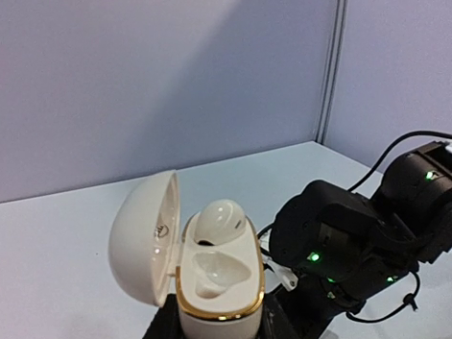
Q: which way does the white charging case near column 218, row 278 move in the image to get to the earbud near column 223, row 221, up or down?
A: up
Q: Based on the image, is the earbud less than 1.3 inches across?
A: yes
